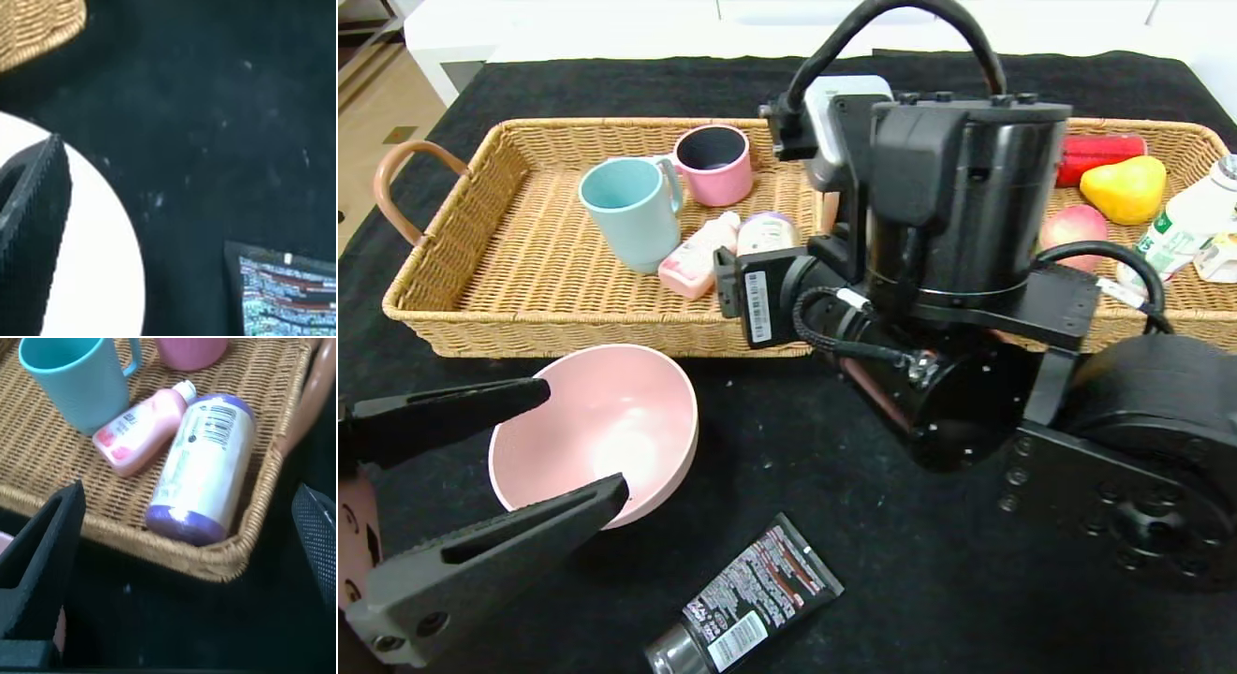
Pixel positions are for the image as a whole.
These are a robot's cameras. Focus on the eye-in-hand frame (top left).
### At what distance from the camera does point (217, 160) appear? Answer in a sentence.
Point (217, 160) lies at roughly 34.1 cm from the camera.

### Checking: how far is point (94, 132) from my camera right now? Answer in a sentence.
The range from the camera to point (94, 132) is 33.0 cm.

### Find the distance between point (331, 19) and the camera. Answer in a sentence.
The z-distance from the camera to point (331, 19) is 42.0 cm.

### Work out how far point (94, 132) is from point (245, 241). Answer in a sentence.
Point (245, 241) lies at a distance from point (94, 132) of about 10.1 cm.

